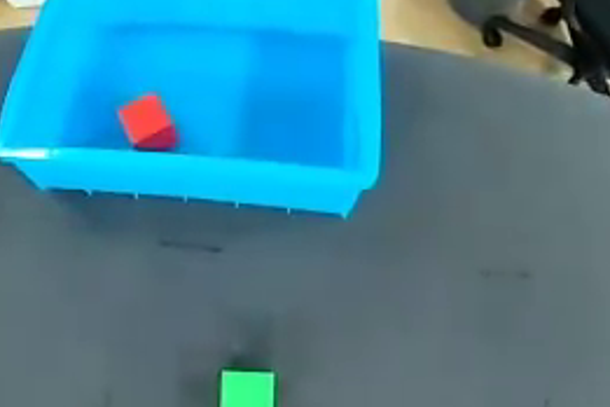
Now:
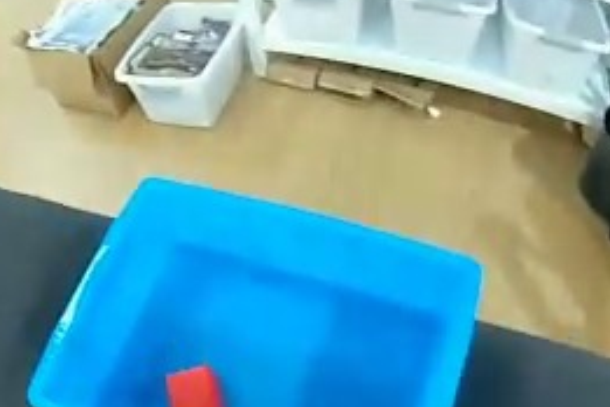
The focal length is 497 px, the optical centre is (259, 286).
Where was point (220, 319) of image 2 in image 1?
[151, 71]
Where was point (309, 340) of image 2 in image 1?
[235, 70]
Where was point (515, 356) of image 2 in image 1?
[417, 63]
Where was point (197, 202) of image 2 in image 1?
out of view
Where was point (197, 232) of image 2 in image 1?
[117, 5]
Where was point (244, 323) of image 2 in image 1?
[173, 69]
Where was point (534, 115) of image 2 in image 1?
out of view
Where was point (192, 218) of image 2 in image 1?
out of view
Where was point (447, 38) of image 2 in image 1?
out of view
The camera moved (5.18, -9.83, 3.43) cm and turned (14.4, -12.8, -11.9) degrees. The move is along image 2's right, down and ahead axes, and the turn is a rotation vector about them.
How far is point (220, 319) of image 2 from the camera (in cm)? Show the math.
In image 1: (151, 71)
Lens distortion: too large to triangulate
Estimated depth ≈ 34.2 cm
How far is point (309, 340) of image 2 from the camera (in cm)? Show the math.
In image 1: (235, 70)
Lens distortion: too large to triangulate
Estimated depth ≈ 32.5 cm
